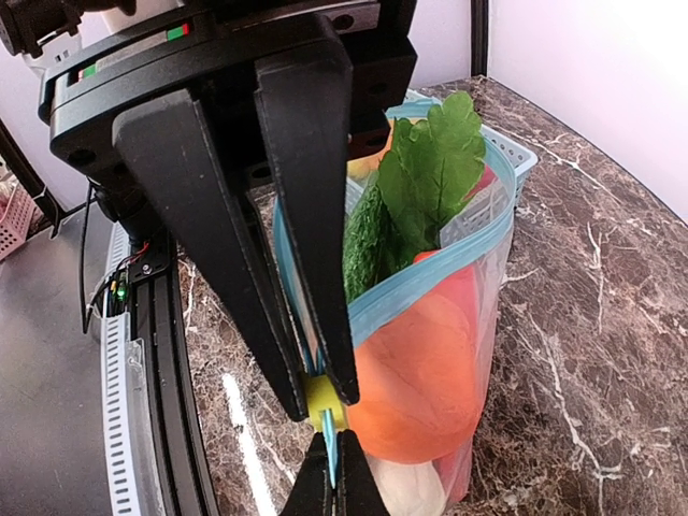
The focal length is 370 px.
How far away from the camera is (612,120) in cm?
47.9

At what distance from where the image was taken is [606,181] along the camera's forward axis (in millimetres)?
456

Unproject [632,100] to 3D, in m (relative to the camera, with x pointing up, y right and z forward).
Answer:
(0.256, 0.482, 0.420)

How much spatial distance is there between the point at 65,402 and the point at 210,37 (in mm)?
495

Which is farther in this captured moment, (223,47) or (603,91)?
(603,91)

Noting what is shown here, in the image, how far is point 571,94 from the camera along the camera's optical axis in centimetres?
54.1

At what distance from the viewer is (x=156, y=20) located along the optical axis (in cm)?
6.8

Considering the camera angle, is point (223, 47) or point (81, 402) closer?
point (223, 47)

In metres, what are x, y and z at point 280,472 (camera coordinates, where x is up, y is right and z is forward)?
(-0.194, -0.049, 0.294)

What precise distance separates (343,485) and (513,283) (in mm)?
373

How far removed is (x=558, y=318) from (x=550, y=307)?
1.5cm

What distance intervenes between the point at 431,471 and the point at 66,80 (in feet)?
0.67

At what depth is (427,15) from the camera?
640 mm

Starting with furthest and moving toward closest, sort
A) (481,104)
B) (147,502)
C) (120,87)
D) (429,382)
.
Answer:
(481,104) > (147,502) > (429,382) > (120,87)

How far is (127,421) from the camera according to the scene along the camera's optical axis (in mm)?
341

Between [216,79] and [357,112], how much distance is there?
0.173ft

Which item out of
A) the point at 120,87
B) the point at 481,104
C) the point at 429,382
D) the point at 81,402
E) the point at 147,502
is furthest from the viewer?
the point at 481,104

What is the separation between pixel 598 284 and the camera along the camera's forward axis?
14.00 inches

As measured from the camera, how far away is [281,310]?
0.08 metres

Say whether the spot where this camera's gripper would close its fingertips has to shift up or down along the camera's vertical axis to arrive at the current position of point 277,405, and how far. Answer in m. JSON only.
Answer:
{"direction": "down", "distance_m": 0.091}

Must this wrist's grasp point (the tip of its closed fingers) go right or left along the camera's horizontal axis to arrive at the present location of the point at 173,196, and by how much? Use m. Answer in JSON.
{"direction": "left", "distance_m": 0.031}

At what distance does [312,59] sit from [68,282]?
2.052 feet

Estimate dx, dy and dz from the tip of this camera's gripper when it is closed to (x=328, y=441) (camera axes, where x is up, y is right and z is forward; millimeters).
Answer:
(8, -2, -13)

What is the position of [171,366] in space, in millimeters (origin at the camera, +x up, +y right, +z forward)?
(-122, -185, 381)

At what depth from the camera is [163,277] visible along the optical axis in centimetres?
47.2

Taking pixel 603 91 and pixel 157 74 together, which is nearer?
pixel 157 74

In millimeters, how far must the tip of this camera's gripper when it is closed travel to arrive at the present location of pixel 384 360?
59
